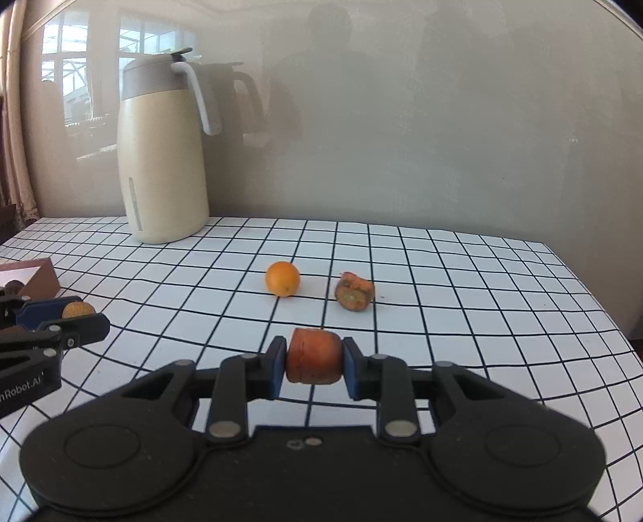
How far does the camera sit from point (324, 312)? 27.5 centimetres
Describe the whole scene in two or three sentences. A white tabletop with black grid lines stands against a shiny grey-beige wall, with a cream jug at the back left. A black gripper in the foreground has an orange-brown chunk between its fingers, and a round orange item and a shrivelled brownish-orange one lie beyond it. At the left edge, another black gripper is by a small round tan item and a pinkish-brown box.
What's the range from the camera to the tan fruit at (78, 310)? 14.5 centimetres
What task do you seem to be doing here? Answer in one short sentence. I seem to be picking up small food-like items from a tiled table.
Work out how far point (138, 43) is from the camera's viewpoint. 34.7 centimetres
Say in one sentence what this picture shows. A black gripper holds an orange-brown chunk over a white table with a black grid, with two small orange-toned items and a cream jug beyond it.
